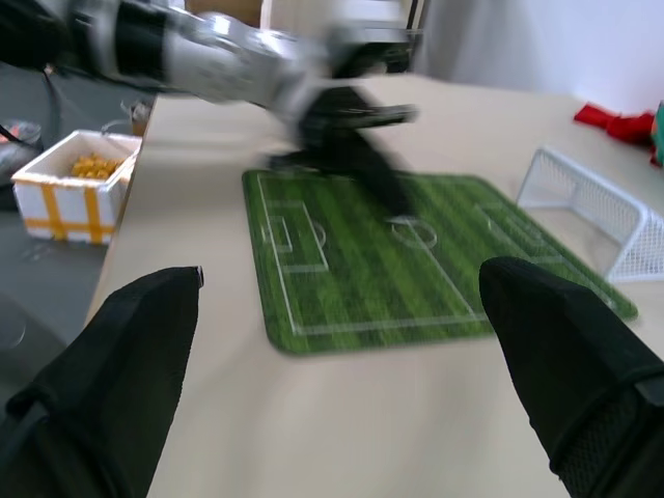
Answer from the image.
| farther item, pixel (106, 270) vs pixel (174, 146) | pixel (174, 146) |
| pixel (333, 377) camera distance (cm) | 18.3 |
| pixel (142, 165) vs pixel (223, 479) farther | pixel (142, 165) |
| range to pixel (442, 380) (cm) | 18.9 |
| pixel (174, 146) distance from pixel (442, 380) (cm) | 29.8 |
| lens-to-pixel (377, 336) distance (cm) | 20.6 |
